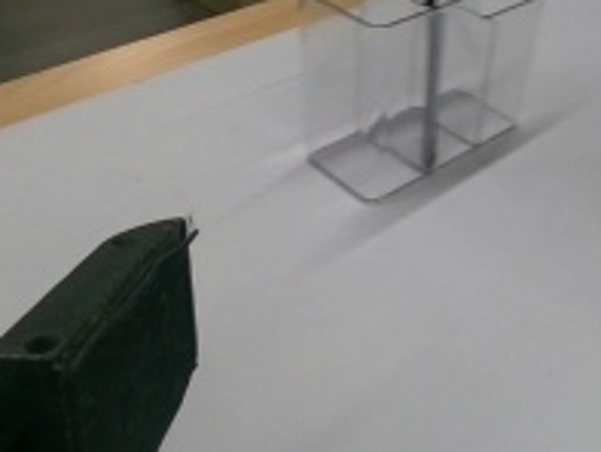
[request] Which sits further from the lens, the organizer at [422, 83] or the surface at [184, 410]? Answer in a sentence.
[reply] Of the surface at [184, 410] and the organizer at [422, 83], the more remote from the camera is the organizer at [422, 83].
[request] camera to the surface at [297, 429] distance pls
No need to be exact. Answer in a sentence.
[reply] The distance from the camera to the surface at [297, 429] is 25 cm.
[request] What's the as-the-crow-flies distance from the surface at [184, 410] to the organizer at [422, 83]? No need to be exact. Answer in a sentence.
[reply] The direct distance between the surface at [184, 410] and the organizer at [422, 83] works out to 18 cm.
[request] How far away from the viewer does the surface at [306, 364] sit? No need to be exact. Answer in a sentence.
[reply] The range from the camera to the surface at [306, 364] is 28 cm.
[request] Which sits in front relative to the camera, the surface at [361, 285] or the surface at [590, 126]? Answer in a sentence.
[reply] When the surface at [361, 285] and the surface at [590, 126] are compared by distance to the camera, the closer is the surface at [361, 285].
